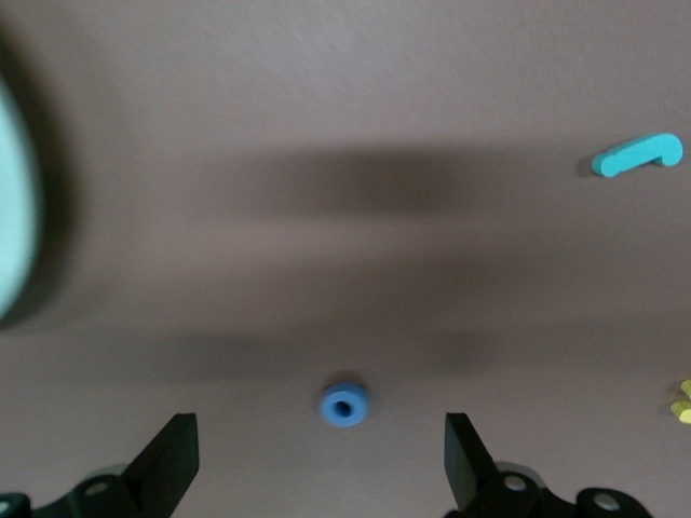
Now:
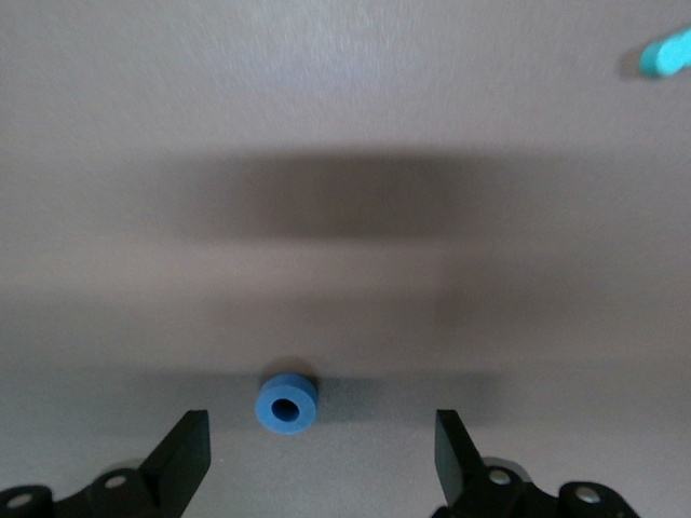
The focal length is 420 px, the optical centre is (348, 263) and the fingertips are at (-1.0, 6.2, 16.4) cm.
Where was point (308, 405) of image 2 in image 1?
[360, 405]
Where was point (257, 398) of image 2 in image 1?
[322, 401]
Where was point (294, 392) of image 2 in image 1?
[348, 396]
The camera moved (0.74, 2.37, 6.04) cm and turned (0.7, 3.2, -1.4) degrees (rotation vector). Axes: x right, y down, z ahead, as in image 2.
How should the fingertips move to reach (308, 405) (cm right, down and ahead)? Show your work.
Same point in image 1: (360, 405)
Lens distortion: small
Without the rotation = (360, 405) rotated by (-0.7, -3.2, 1.4) degrees = (333, 411)
Disparity in x = 333 − 308 = 25 px
Pixels from centre = 333 − 348 = -15 px
Depth = (focal length × move right − pixels from centre × move ahead) ÷ disparity = (420 × 0.74 − (-15) × 6.04) ÷ 25 = (310.8 − (-90.6)) ÷ 25 = 401.4 ÷ 25 = 16.1 cm
Right of the camera = (x − centre x) × depth ÷ focal length = (308 − 348) × 16.1 ÷ 420 = -1.5 cm
Down from the camera = (y − centre y) × depth ÷ focal length = (405 − 263) × 16.1 ÷ 420 = 5.4 cm
From the fingertips = (right, down, depth) − fingertips = (-1.5, 5.4, 16.1) − (-1.0, 6.2, 16.4) = (-0.5, -0.8, -0.3) cm
Is that point where the fingertips would close? yes
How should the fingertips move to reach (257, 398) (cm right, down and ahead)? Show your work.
Same point in image 1: (322, 401)
Lens distortion: small
Without the rotation = (322, 401) rotated by (-0.7, -3.2, 1.4) degrees = (295, 406)
Disparity in x = 295 − 257 = 38 px
Pixels from centre = 295 − 348 = -53 px
Depth = (focal length × move right − pixels from centre × move ahead) ÷ disparity = (420 × 0.74 − (-53) × 6.04) ÷ 38 = (310.8 − (-320.12)) ÷ 38 = 630.92 ÷ 38 = 16.6 cm
Right of the camera = (x − centre x) × depth ÷ focal length = (257 − 348) × 16.6 ÷ 420 = -3.6 cm
Down from the camera = (y − centre y) × depth ÷ focal length = (398 − 263) × 16.6 ÷ 420 = 5.3 cm
From the fingertips = (right, down, depth) − fingertips = (-3.6, 5.3, 16.6) − (-1.0, 6.2, 16.4) = (-2.6, -0.9, 0.2) cm
Is that point where the fingertips would close? maybe
